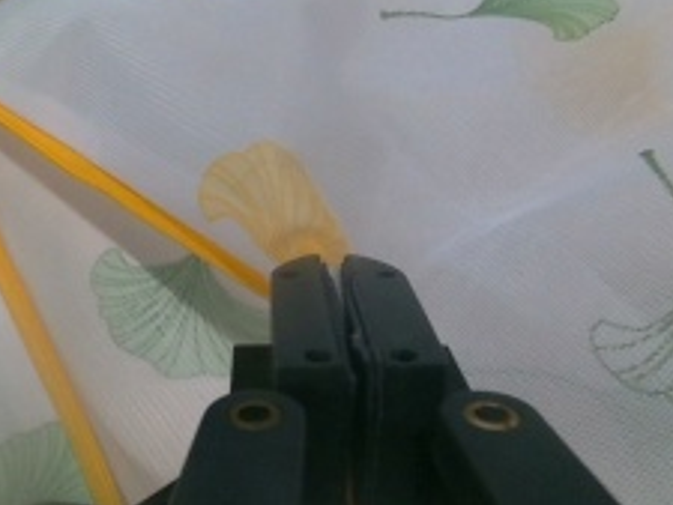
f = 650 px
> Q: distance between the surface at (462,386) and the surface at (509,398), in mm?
8 mm.
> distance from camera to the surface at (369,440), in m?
0.078 m.
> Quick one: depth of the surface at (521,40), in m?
0.182 m.
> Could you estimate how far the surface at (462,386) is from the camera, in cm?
8.2 cm.
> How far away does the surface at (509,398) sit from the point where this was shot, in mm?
75 mm.
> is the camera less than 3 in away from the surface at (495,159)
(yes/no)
No.
